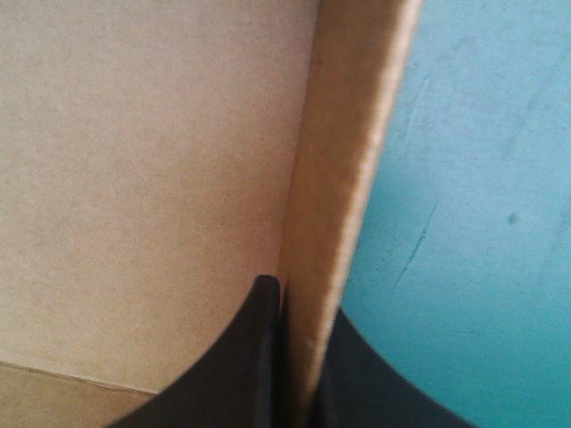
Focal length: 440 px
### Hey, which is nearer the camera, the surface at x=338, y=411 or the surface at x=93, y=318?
The surface at x=338, y=411

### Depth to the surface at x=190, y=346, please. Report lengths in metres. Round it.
0.21m

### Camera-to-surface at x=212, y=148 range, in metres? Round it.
0.19m

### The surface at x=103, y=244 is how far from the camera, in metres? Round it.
0.20m

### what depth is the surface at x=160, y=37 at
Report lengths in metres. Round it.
0.18m

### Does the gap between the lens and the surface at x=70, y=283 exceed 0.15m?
Yes

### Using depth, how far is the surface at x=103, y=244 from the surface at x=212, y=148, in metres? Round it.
0.07m

